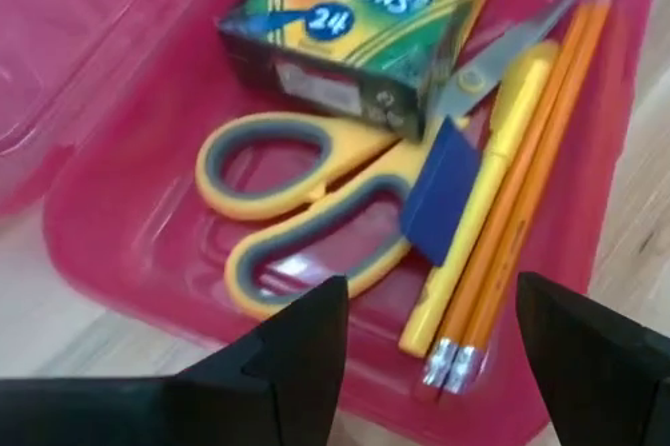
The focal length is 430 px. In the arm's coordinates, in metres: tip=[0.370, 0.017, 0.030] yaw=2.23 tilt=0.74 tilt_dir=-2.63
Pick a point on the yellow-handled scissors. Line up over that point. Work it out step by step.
Yellow-handled scissors: at (350, 142)
Where the gripper would land: (413, 311)
Error right in the image ≈ -0.022 m
Error up in the image ≈ 0.059 m
Image right, in the arm's axes = (cos(yaw), sin(yaw)) = (cos(2.23), sin(2.23)) = (-0.612, 0.790)
Image up, in the arm's axes = (-sin(yaw), cos(yaw)) = (-0.790, -0.612)
Move = error right × image right + error up × image up = -0.022 × (-0.612, 0.790) + 0.059 × (-0.790, -0.612) = (-0.033, -0.053) m
Target = tip + move = (0.370, 0.017) + (-0.033, -0.053) = (0.337, -0.036) m
Length of the move = √((-0.033)² + (-0.053)²) = 0.062 m
Lined up already (within 0.02 m)? 0.062 ≥ 0.02, so no
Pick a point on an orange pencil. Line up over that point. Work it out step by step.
Orange pencil: at (477, 335)
Where the gripper would land: (413, 311)
Error right in the image ≈ 0.020 m
Error up in the image ≈ -0.007 m
Image right, in the arm's axes = (cos(yaw), sin(yaw)) = (cos(2.23), sin(2.23)) = (-0.612, 0.790)
Image up, in the arm's axes = (-sin(yaw), cos(yaw)) = (-0.790, -0.612)
Move = error right × image right + error up × image up = 0.020 × (-0.612, 0.790) + (-0.007) × (-0.790, -0.612) = (-0.007, 0.020) m
Target = tip + move = (0.370, 0.017) + (-0.007, 0.020) = (0.363, 0.037) m
Length of the move = √((-0.007)² + 0.020²) = 0.021 m
Lined up already (within 0.02 m)? 0.021 ≥ 0.02, so no
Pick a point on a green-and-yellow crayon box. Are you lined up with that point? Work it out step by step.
Green-and-yellow crayon box: at (350, 39)
Where the gripper would land: (413, 311)
Error right in the image ≈ -0.024 m
Error up in the image ≈ 0.082 m
Image right, in the arm's axes = (cos(yaw), sin(yaw)) = (cos(2.23), sin(2.23)) = (-0.612, 0.790)
Image up, in the arm's axes = (-sin(yaw), cos(yaw)) = (-0.790, -0.612)
Move = error right × image right + error up × image up = -0.024 × (-0.612, 0.790) + 0.082 × (-0.790, -0.612) = (-0.050, -0.069) m
Target = tip + move = (0.370, 0.017) + (-0.050, -0.069) = (0.320, -0.052) m
Length of the move = √((-0.050)² + (-0.069)²) = 0.085 m
Lined up (within 0.02 m)? 0.085 ≥ 0.02, so no
